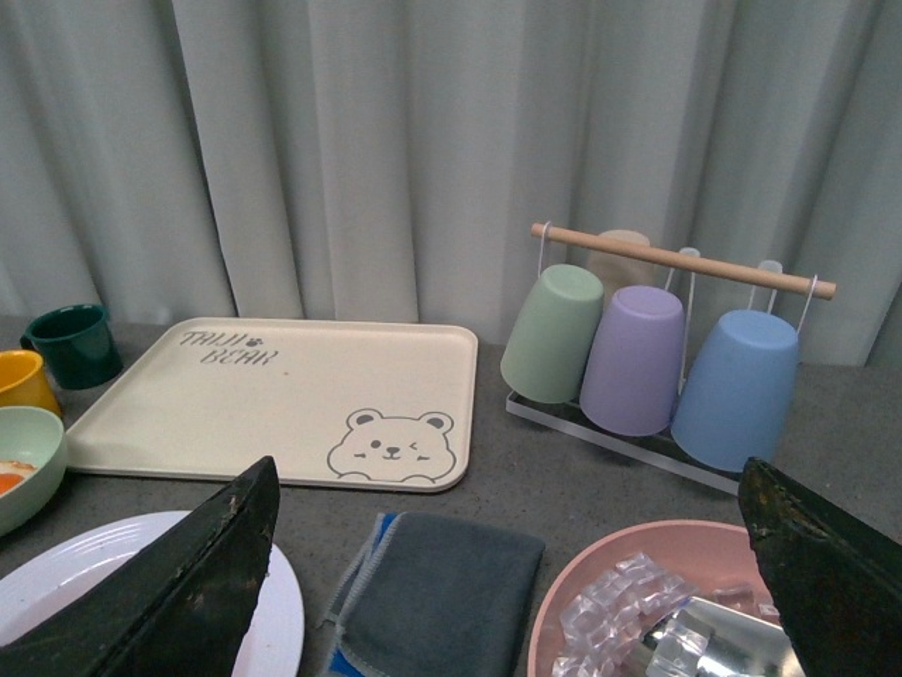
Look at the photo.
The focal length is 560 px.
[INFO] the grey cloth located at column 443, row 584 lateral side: Left.
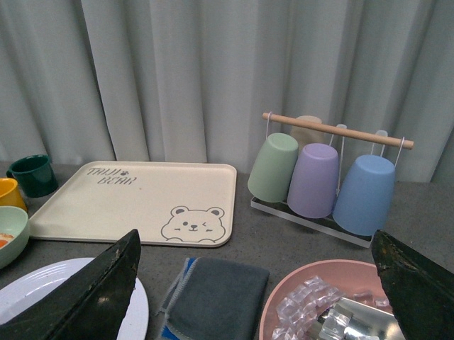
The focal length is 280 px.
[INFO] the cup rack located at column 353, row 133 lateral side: Right.
